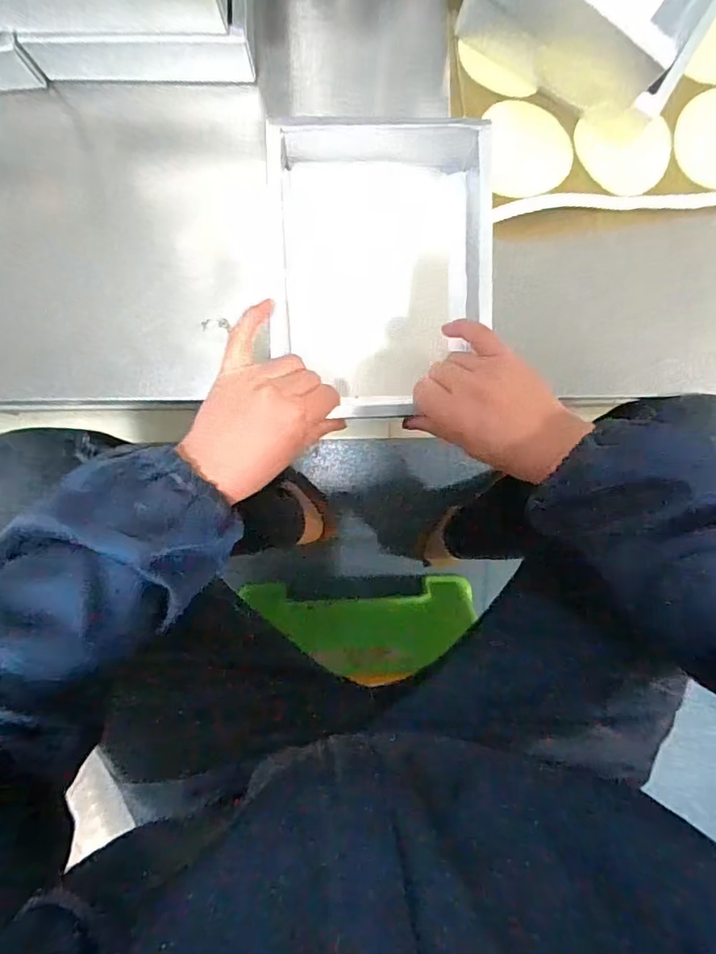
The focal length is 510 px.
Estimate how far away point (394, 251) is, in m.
0.371
